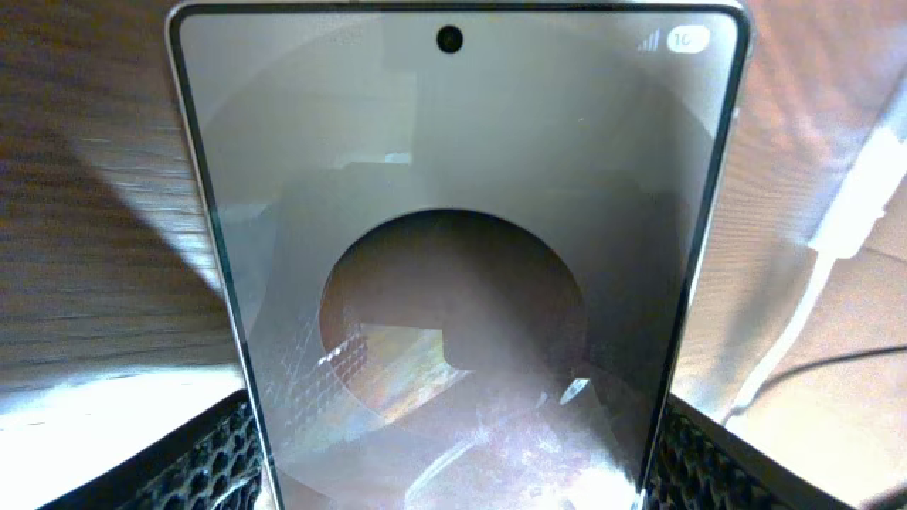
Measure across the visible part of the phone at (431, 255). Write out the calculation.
Physical size ≈ 7.5 cm
Endpoints: (218, 256), (700, 255)
Apparent size = sqrt((700 - 218)^2 + (256 - 255)^2) = 482 px
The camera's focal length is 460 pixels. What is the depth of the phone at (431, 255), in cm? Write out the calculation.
Distance = focal length * physical size / apparent size = 460 * 7.5 / 482 = 7.2 cm
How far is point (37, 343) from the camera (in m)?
0.08
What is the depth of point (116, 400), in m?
0.09
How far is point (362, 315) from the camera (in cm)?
7.8
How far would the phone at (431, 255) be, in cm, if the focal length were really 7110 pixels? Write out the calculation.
Distance = focal length * physical size / apparent size = 7110 * 7.5 / 482 = 110.6 cm
